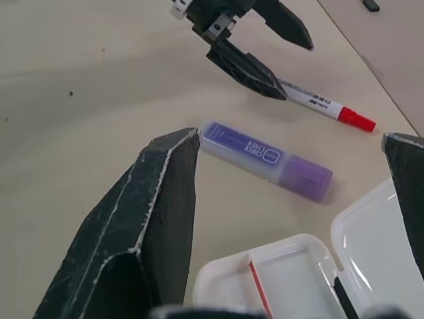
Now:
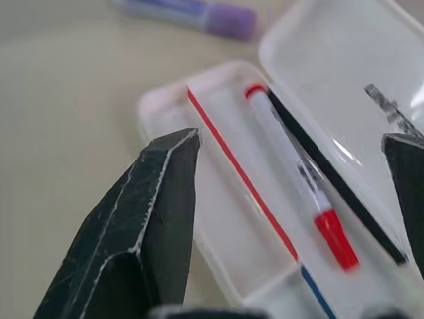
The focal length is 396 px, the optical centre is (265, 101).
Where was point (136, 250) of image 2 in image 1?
on the gripper
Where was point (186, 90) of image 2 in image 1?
[248, 259]
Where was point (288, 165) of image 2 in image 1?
out of view
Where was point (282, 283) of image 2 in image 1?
out of view
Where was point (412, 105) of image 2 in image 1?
out of view
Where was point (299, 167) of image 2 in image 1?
out of view
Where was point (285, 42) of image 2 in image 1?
[360, 223]
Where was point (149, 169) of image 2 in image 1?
on the gripper
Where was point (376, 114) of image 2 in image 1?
out of view
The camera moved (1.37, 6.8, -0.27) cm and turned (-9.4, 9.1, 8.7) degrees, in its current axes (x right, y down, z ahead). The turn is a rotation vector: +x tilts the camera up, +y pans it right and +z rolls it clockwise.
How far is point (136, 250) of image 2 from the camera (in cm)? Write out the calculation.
In image 1: it moves with the camera, so can't triangulate
Depth by eye ~ 6.0 cm
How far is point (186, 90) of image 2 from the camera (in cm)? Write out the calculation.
In image 1: (248, 259)
Lens distortion: small
With the camera's turn undone = (248, 259) rotated by (9.4, -9.1, -8.7) degrees = (205, 195)
Parallax in y = 195 - 90 = 105 px
Pixels from centre = 195 - 101 = 94 px
Depth = (focal length * move down - pixels from centre * move ahead) / parallax = (396 * 6.8 - 94 * (-0.27)) / 105 = (2692.8 - (-25.38)) / 105 = 2718.18 / 105 = 25.9 cm
